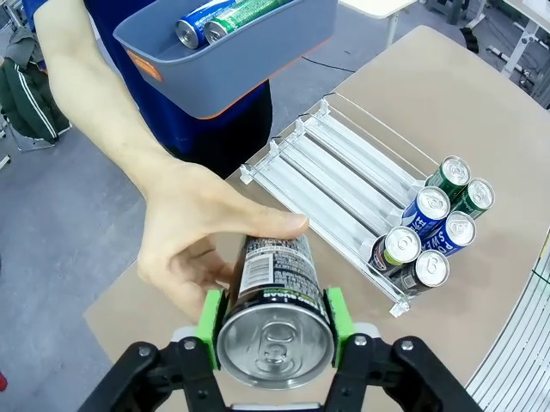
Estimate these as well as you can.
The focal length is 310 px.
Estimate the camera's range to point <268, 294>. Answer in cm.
12.0
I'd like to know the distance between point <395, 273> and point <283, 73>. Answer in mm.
1790
